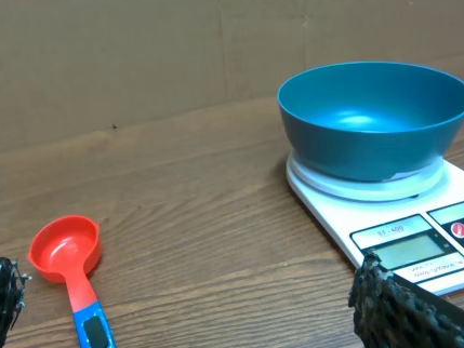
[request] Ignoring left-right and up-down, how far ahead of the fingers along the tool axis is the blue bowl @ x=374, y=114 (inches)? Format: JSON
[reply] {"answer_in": 12.2}
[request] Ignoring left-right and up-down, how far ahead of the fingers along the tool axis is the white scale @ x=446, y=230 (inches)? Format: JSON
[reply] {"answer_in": 6.1}
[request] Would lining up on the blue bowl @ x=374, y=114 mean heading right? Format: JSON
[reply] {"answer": true}
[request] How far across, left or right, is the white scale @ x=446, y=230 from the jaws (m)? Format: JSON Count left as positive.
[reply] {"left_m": -0.208}
